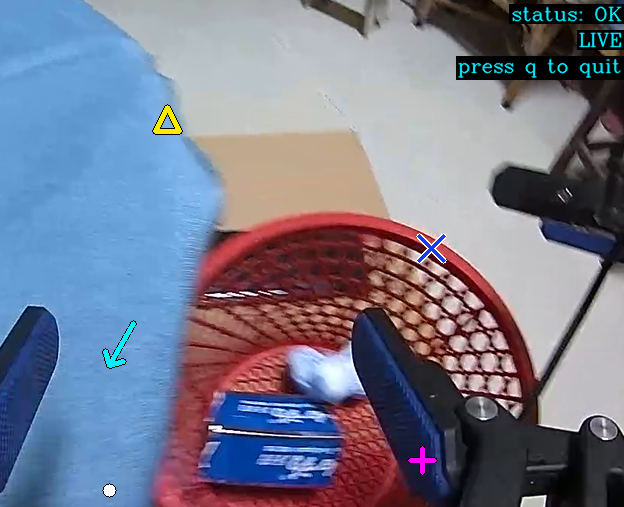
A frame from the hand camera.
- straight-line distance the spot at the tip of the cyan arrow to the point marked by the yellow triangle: 0.167 m
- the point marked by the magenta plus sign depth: 0.081 m
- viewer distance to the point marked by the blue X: 0.308 m
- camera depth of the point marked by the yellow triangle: 0.276 m
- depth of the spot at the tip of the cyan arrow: 0.173 m
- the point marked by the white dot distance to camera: 0.148 m
